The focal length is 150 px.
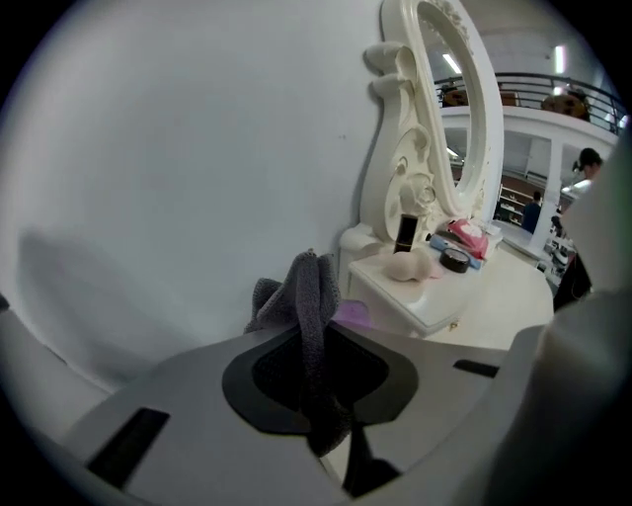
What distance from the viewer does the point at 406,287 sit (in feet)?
0.509

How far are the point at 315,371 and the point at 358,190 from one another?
0.691 feet

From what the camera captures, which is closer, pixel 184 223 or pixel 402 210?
pixel 184 223

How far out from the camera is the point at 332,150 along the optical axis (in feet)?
0.513

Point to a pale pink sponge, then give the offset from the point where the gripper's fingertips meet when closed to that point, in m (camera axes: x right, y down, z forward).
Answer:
[409, 264], offset (0.097, -0.039, 0.041)

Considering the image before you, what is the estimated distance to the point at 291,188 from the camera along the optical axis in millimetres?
157

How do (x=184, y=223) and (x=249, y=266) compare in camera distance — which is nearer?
(x=184, y=223)

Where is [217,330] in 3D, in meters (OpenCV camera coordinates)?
(-0.145, 0.118, 0.184)

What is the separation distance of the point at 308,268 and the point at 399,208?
0.545 ft

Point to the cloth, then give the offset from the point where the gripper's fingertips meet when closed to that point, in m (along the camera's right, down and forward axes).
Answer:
(308, 288), offset (-0.013, -0.029, -0.013)

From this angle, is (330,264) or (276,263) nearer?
(330,264)

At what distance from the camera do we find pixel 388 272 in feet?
0.543

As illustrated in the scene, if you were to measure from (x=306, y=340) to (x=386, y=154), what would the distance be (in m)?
0.216

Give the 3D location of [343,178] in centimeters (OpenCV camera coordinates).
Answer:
(3.5, -9.4, 17.8)

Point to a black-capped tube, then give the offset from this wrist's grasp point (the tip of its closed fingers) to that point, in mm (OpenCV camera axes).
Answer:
(405,234), offset (104, -74, 60)

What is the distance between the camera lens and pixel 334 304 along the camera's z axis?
96 mm

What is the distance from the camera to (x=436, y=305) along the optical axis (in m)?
0.126

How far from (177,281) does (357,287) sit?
0.233 metres

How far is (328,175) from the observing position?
168mm

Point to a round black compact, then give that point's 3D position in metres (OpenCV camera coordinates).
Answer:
(453, 260), at (0.203, 0.013, 0.173)

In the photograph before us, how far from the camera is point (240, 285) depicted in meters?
0.175
